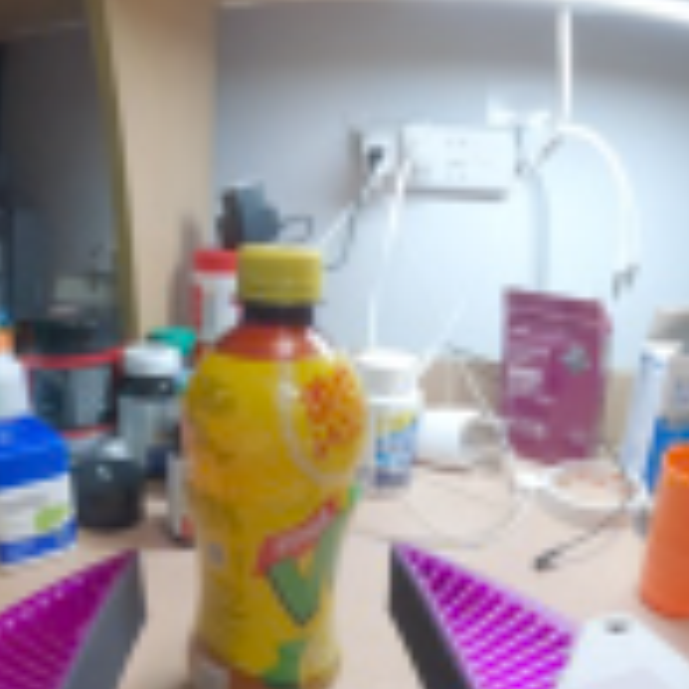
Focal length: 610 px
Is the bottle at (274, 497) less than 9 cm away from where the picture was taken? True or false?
false
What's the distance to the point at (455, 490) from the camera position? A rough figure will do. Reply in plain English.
Maybe 51 cm.
